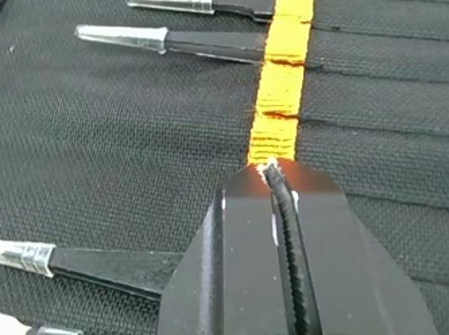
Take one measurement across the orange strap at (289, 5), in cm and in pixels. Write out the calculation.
Physical size ~ 1.1 cm
Opposite edges: (275, 4), (313, 9)
Size in the image = sqrt((313 - 275)**2 + (9 - 4)**2) = 38 px
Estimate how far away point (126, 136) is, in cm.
12.6
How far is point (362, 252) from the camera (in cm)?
6.9
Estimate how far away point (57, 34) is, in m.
0.152
